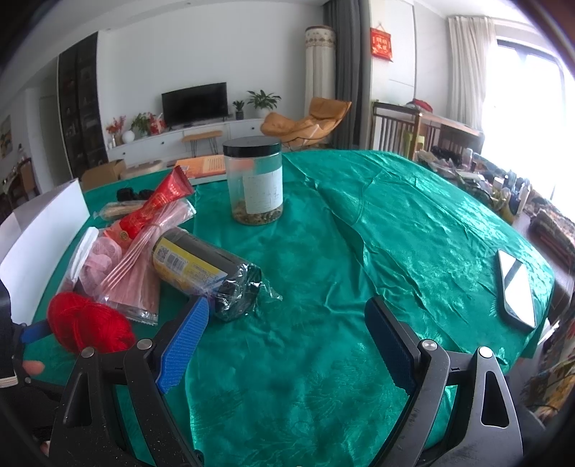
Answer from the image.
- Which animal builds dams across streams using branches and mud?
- The beaver.
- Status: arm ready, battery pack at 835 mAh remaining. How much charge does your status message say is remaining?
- 835 mAh
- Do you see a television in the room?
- Yes, at the back.
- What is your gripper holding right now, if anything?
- Nothing, it's empty.
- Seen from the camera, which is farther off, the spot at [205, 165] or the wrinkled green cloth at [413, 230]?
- Of the pair the spot at [205, 165] and the wrinkled green cloth at [413, 230], the one farther out is the spot at [205, 165].
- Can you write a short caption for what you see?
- A robot's gripper reaches over a cloth-covered table with a jar and packaged goods in a bright living room.
